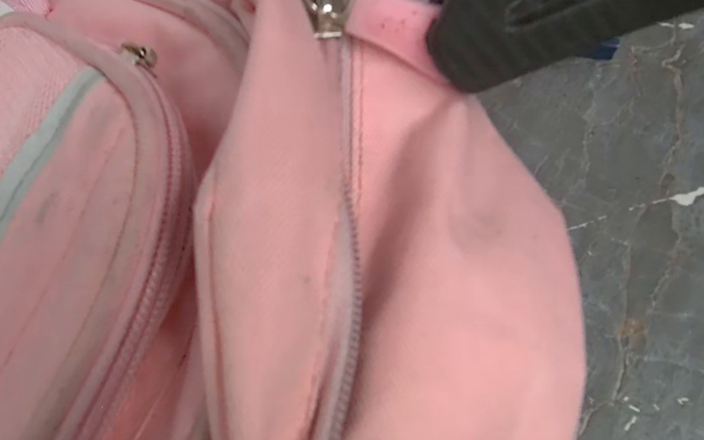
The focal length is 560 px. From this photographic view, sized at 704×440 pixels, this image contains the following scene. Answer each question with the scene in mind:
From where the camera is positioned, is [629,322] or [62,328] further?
[629,322]

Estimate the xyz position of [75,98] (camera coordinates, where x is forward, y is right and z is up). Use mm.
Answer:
(150, -78, 31)

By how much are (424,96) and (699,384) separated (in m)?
0.174

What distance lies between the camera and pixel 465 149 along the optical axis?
0.125 m

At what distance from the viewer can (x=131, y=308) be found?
12.6 cm

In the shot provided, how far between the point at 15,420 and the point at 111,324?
0.031 m

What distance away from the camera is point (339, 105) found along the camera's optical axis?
122mm

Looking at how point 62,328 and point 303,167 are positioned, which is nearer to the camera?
point 303,167

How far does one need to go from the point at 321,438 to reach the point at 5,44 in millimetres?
164

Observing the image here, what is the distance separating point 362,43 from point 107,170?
69 millimetres

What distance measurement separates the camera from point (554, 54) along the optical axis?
0.121 meters

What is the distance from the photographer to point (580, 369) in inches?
4.35

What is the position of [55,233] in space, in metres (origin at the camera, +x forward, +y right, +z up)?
(0.136, -0.077, -0.003)

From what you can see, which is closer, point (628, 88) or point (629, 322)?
point (629, 322)

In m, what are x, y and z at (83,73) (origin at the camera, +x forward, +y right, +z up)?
(0.153, -0.076, 0.039)

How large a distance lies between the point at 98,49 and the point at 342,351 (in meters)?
0.119

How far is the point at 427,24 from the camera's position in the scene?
124 mm

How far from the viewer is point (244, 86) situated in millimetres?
107

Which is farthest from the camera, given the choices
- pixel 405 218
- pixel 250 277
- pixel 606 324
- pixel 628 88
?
pixel 628 88

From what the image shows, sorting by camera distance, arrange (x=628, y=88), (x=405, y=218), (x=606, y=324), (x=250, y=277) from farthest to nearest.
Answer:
(x=628, y=88), (x=606, y=324), (x=405, y=218), (x=250, y=277)

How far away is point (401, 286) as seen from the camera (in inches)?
4.02

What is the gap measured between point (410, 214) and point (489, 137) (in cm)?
3.1

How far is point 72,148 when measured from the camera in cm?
14.4
